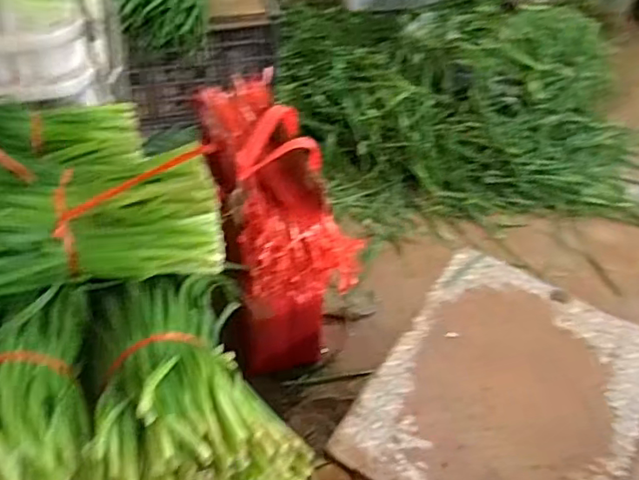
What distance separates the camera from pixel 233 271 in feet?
2.30

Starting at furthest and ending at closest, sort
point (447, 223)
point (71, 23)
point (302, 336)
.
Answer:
point (447, 223)
point (302, 336)
point (71, 23)

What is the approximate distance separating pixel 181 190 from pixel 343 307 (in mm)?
690

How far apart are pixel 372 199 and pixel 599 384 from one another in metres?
0.64

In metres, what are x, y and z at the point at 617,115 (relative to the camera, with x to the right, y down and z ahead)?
(0.804, -0.338, 1.690)

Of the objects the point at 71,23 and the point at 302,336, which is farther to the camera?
the point at 302,336

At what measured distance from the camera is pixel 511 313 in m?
0.81

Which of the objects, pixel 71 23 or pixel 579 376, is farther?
pixel 579 376

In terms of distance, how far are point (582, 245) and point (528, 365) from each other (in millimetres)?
734

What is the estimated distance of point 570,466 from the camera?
2.331 feet

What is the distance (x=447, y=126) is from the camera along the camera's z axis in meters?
1.38

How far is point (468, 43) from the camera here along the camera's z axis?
1.33 m

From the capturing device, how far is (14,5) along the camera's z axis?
672 mm

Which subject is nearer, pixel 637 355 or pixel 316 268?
pixel 316 268

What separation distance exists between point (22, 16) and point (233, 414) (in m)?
0.60

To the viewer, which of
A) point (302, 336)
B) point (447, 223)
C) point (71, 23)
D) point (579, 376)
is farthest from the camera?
point (447, 223)

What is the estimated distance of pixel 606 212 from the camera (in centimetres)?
135.6

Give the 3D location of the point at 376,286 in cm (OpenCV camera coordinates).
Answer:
(11.2, 9.7, 120.0)

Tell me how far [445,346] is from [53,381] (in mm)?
571

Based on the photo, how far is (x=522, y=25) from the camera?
1385 millimetres

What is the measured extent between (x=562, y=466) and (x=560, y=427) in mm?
46

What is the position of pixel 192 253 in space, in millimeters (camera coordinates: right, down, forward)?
(-109, 12, 480)

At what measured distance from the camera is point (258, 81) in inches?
36.26
